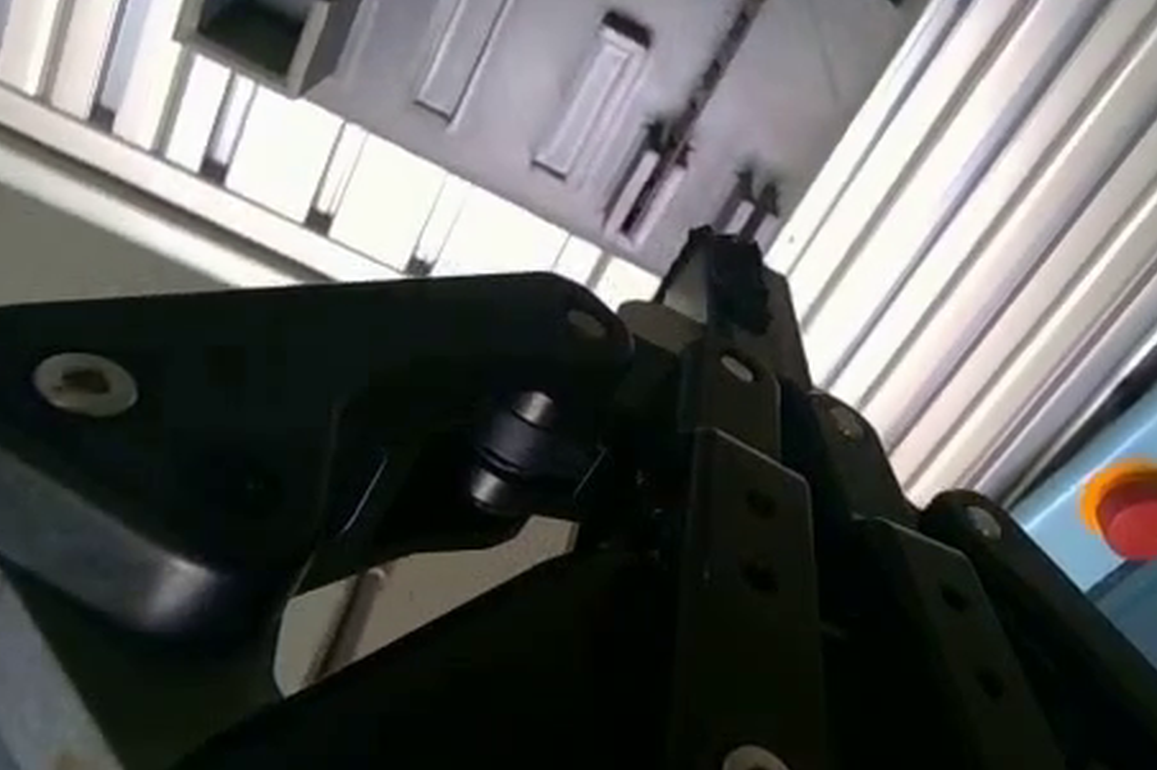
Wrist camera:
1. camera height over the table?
0.344 m.
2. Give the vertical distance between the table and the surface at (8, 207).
0.000 m.
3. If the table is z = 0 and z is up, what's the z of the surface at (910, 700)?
0.286 m.
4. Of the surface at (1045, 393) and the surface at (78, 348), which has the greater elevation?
The surface at (78, 348).
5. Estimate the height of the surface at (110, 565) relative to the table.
0.294 m.
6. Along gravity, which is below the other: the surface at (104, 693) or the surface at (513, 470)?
The surface at (513, 470).
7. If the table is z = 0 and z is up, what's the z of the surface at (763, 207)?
0.022 m.
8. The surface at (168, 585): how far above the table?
0.294 m.
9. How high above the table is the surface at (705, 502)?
0.273 m.
